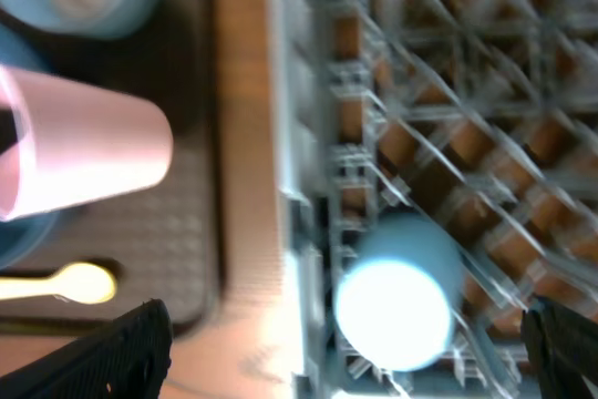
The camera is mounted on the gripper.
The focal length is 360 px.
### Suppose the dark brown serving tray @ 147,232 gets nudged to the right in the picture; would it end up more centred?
yes

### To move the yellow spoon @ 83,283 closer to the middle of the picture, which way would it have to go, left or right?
right

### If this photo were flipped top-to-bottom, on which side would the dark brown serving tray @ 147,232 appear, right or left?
left

